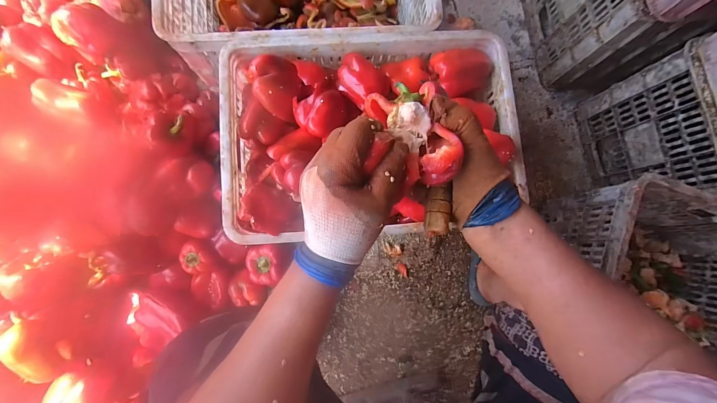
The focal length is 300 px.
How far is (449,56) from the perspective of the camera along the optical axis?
1.819ft

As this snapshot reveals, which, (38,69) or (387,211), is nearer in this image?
(387,211)

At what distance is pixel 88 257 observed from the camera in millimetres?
614

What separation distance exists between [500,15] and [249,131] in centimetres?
83.3

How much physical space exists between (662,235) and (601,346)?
2.483 ft

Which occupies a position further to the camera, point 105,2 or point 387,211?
point 105,2

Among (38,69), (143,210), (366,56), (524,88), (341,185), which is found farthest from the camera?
(524,88)

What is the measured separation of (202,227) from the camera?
2.188 ft

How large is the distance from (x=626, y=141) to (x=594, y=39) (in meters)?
0.252

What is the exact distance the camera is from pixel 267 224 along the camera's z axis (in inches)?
19.58

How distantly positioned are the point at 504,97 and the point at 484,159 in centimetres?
33.4

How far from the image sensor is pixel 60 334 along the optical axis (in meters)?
0.575

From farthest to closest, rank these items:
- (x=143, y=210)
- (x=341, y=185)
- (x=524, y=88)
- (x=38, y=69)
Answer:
(x=524, y=88)
(x=38, y=69)
(x=143, y=210)
(x=341, y=185)

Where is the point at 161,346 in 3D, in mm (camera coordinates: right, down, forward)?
(-405, 298, 626)

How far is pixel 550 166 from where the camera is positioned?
910mm

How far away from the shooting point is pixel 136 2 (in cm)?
72.3

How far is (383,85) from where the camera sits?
552 millimetres

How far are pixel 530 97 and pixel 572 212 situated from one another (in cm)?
35.5

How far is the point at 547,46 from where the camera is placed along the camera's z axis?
829 mm

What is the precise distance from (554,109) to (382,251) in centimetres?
62.6

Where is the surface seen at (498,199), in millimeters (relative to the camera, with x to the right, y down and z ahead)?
(136, -2, 296)

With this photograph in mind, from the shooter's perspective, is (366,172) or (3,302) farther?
(3,302)

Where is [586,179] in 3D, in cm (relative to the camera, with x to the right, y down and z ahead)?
(63.9, -6.2, 85.4)
